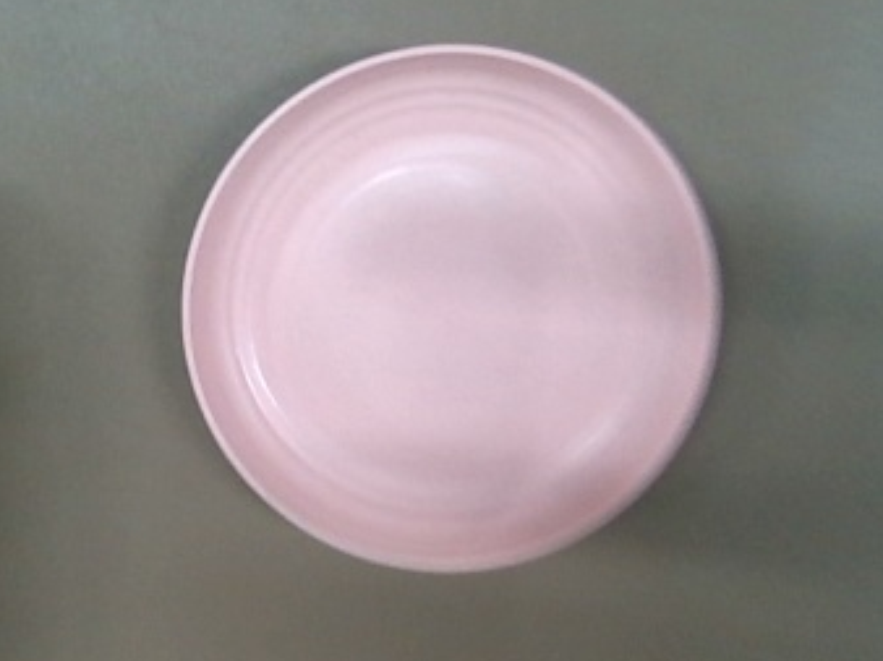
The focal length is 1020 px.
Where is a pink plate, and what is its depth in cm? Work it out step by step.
Location: (450, 296)
Edges: (184, 309), (719, 309)
Apparent size = 719 - 184 = 535 px
Real size: about 20.4 cm
Depth = focal length * real size / apparent size = 1020 * 20.4 / 535 = 38.9 cm
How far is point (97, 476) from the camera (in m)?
0.432
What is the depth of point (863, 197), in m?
0.377
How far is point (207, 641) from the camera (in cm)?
45.4
